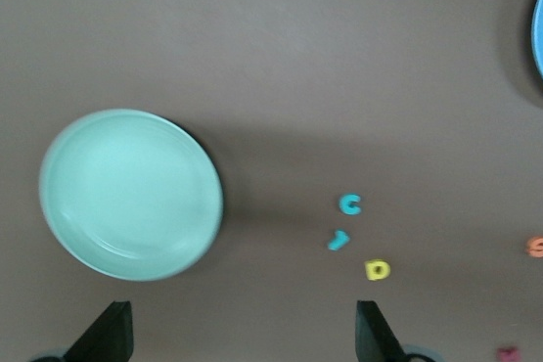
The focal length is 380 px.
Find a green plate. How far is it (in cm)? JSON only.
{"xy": [132, 193], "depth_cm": 44.0}
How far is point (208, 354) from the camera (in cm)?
49.8
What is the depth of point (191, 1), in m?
0.40
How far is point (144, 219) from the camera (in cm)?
44.7
